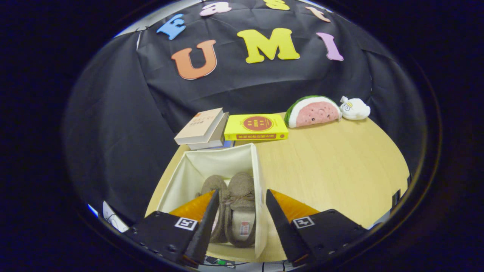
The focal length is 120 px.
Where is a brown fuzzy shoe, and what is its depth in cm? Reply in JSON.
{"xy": [239, 227], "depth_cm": 20.8}
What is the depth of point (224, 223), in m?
0.212
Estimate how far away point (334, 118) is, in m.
0.493
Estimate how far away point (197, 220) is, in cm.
7.1
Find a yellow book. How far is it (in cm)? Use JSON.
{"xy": [249, 127], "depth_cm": 50.9}
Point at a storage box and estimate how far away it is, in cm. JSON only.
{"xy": [202, 163], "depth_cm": 30.1}
